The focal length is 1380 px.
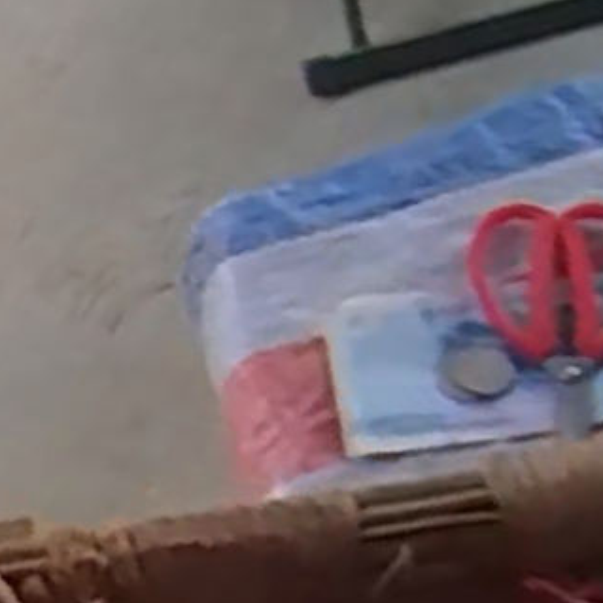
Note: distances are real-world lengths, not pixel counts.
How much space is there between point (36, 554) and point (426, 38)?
900mm

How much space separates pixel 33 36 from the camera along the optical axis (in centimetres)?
134.4

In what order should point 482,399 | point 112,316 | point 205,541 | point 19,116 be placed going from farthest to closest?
1. point 19,116
2. point 112,316
3. point 482,399
4. point 205,541

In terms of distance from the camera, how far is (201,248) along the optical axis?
0.683 metres

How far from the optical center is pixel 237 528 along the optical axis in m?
0.516

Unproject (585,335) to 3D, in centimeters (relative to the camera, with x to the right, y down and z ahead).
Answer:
(12.5, 1.4, 63.1)

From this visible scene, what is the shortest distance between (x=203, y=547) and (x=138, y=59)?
86.9 cm

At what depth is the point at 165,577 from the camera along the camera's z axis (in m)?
0.516

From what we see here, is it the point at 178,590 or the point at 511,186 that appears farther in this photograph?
the point at 511,186

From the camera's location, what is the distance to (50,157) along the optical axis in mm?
1273

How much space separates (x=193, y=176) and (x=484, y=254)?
1.956 ft

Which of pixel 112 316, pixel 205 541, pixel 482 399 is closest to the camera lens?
pixel 205 541

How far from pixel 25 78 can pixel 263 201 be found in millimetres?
729

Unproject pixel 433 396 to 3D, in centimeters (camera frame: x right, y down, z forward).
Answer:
(5.7, 4.0, 61.9)

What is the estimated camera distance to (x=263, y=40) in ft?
4.266

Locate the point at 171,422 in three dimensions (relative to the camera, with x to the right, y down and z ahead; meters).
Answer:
(-0.108, 0.099, 1.150)

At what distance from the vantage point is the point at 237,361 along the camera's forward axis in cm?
64.9

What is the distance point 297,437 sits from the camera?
0.623 meters

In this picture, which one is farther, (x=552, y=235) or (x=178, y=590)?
(x=552, y=235)

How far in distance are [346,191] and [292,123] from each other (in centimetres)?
58.5

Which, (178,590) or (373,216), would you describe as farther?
(373,216)

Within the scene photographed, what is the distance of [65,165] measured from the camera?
1.259m

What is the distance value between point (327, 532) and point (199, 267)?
0.205m
